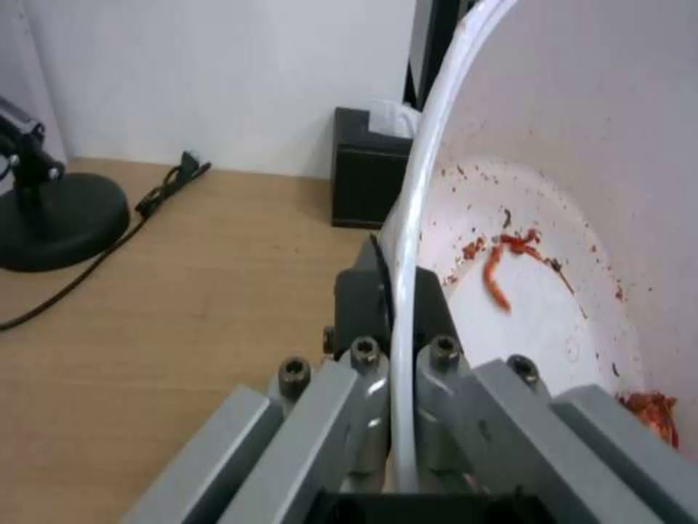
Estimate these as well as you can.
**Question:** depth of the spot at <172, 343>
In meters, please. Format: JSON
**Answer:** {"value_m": 0.345}

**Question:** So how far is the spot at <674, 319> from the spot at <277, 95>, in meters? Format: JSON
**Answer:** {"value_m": 0.509}

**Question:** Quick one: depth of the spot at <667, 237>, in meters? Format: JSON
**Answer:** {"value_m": 0.192}

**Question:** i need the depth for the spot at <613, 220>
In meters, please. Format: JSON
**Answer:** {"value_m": 0.203}

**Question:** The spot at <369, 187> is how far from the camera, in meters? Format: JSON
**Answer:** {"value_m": 0.483}

